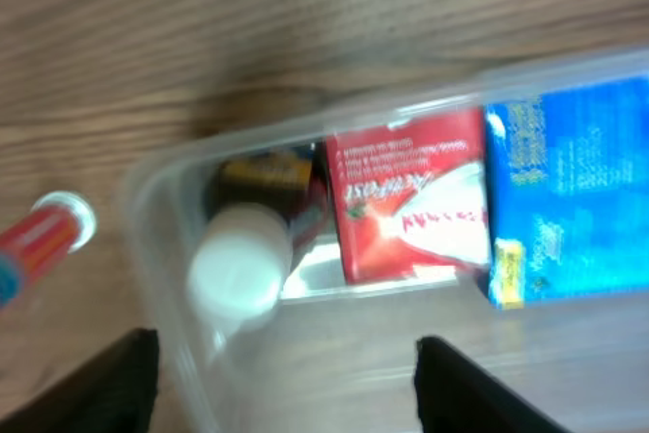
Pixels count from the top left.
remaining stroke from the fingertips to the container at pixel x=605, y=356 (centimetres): 12.7
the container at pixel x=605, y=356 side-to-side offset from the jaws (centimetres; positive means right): 19.9
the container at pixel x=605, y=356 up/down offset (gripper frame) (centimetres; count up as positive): -13.5
